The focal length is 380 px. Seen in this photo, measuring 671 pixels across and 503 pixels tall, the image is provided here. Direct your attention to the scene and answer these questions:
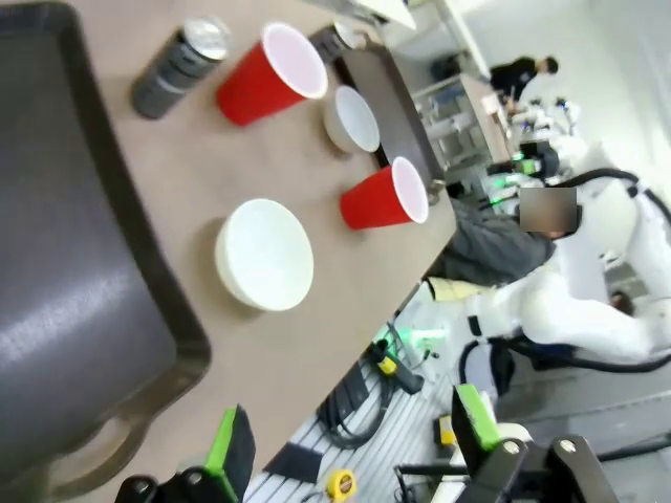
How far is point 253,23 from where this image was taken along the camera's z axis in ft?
1.632

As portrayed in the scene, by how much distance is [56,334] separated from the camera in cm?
22.5

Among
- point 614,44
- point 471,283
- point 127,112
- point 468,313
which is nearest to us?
point 127,112

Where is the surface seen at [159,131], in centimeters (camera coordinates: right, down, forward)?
(-17.6, -12.7, 34.1)

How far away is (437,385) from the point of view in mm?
993

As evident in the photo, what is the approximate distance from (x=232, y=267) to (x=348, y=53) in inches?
23.76

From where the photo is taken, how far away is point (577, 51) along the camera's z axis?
10.680 ft

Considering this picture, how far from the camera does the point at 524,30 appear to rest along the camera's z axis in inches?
135.33

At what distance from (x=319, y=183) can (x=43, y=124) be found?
37.4 cm

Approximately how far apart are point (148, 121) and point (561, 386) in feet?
12.409

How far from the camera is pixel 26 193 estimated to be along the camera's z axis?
223 mm

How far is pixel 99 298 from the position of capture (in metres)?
0.262

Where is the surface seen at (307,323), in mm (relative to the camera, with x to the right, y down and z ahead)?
(-33, 79, 452)

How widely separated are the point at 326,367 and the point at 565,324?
535 millimetres

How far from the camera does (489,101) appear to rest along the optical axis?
2.417 m

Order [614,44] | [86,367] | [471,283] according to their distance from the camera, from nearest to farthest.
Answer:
[86,367] → [471,283] → [614,44]

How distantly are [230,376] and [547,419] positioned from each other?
347.7 centimetres

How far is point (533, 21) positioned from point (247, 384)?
15.443 ft

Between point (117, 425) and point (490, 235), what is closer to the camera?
point (117, 425)

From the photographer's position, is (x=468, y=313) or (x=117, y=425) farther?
(x=468, y=313)

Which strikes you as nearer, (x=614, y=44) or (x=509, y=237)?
(x=509, y=237)

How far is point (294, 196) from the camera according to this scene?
0.488 meters

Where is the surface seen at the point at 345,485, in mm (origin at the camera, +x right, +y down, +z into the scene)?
(19, 416, 607)
